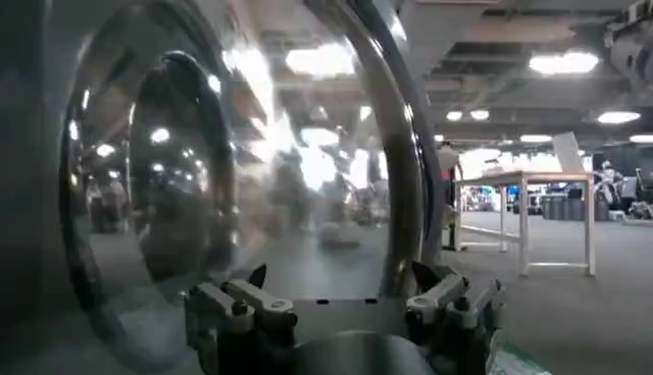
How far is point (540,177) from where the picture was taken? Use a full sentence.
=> The camera sees point (540,177) at a depth of 2.38 m.
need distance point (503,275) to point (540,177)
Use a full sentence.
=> Measured point to point, point (503,275) and point (540,177) are 0.74 m apart.
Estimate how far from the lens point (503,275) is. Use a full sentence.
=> Point (503,275) is at a depth of 2.35 m.
